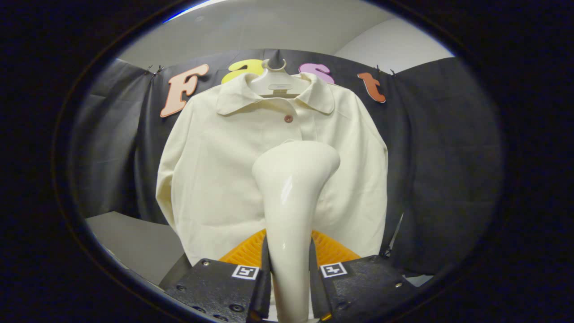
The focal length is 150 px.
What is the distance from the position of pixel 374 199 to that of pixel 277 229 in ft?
0.679

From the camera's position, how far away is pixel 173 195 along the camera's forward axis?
187 mm

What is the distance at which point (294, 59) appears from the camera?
1.929ft

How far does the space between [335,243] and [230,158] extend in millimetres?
186

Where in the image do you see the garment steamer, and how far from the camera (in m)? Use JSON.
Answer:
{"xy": [291, 197], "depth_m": 0.111}

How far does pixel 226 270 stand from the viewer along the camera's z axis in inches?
2.24

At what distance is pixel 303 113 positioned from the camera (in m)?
0.237

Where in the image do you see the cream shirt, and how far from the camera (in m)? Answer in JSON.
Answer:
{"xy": [215, 179], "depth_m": 0.199}

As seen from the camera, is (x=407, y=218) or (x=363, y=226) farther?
(x=407, y=218)

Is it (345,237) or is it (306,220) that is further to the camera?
(345,237)

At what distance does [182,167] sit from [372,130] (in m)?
0.365

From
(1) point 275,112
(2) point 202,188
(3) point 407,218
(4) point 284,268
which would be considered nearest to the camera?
(4) point 284,268

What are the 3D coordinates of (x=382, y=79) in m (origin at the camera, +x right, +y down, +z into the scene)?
(0.661, -0.720, 0.697)

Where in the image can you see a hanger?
(276, 83)

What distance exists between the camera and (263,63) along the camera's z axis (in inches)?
9.54

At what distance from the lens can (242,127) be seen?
0.711ft

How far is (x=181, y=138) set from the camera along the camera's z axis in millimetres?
202

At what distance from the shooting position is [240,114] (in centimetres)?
21.9

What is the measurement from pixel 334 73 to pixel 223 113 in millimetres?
732

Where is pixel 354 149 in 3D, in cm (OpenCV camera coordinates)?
(11.6, -3.7, 24.3)
